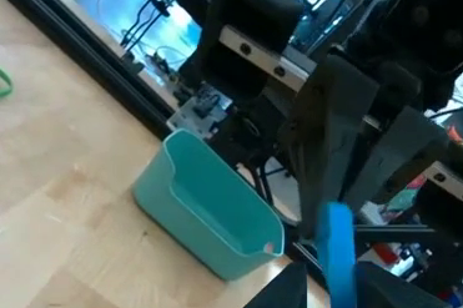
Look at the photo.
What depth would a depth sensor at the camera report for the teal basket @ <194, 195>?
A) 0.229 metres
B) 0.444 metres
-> B
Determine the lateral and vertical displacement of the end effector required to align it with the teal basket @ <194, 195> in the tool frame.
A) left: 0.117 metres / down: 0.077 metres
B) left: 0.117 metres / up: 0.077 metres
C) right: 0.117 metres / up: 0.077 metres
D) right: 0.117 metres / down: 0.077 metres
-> A
